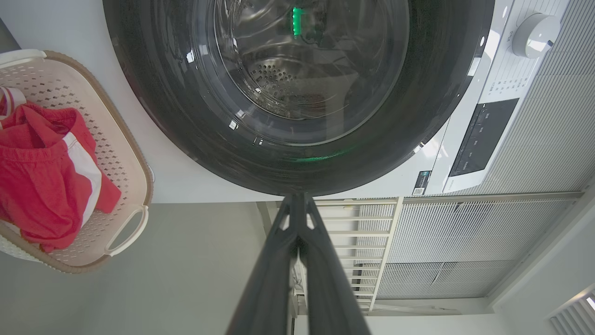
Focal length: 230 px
Q: Which is nearer to us in this shot, the surface at 153,127 or the surface at 176,188?
A: the surface at 153,127
Q: What's the depth of the surface at 408,46 in this frame? Round it.
A: roughly 32 cm
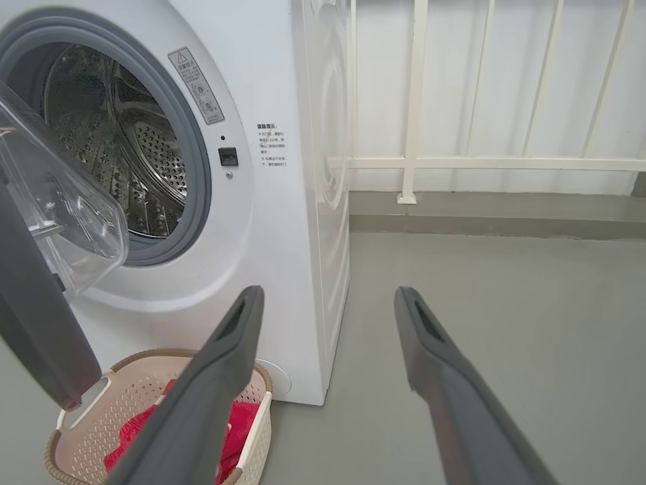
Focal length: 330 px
Q: Which is nearer to us in this shot, the surface at 422,386 or the surface at 168,40?
A: the surface at 422,386
Q: What's the depth of the surface at 453,398 in this frame? Round it.
A: roughly 7 cm
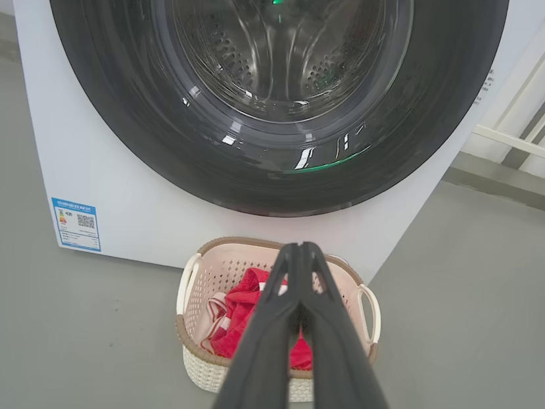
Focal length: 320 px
Q: Which is nearer to us in this shot, the surface at 125,29 or the surface at 484,221?
A: the surface at 125,29
Q: What's the depth of the surface at 471,274 in this frame? Round it.
A: roughly 93 cm
